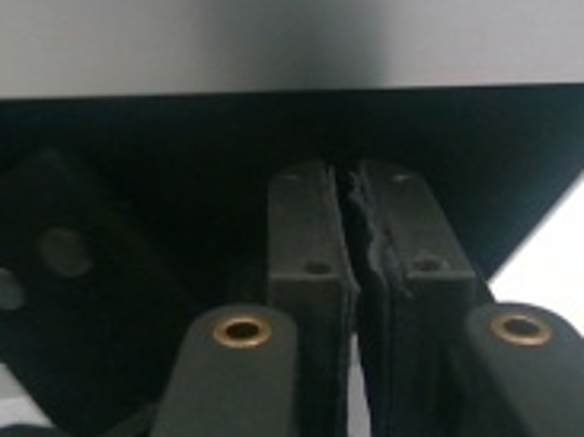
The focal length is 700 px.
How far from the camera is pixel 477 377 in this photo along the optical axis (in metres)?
0.07

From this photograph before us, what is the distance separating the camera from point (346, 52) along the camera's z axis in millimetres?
108

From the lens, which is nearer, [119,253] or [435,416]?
[435,416]

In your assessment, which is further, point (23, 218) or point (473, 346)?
point (23, 218)

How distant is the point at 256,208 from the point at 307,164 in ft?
0.09

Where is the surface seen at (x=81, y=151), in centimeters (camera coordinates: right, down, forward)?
(-3.7, -1.2, 12.1)

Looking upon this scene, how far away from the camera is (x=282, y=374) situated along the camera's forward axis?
63mm

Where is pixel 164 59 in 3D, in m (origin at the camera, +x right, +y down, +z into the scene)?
(-0.019, -0.024, 0.104)

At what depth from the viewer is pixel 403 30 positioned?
0.10m

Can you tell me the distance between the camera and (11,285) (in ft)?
0.41

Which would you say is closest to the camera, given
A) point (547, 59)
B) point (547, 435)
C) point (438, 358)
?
point (547, 435)

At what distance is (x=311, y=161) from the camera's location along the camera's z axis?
0.12 meters

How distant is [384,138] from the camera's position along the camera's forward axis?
12.4cm

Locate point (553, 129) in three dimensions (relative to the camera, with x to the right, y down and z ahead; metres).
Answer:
(0.050, -0.017, 0.133)

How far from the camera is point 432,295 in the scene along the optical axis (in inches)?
2.99

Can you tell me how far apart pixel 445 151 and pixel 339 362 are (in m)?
0.07

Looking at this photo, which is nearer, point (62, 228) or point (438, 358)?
point (438, 358)

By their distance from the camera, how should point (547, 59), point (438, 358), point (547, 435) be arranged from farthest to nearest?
point (547, 59)
point (438, 358)
point (547, 435)

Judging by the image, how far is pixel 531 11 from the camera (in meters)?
0.10

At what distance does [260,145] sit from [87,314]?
0.04m

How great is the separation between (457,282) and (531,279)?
6.91 inches

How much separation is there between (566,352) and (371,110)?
0.170ft

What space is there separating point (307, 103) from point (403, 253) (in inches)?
1.38
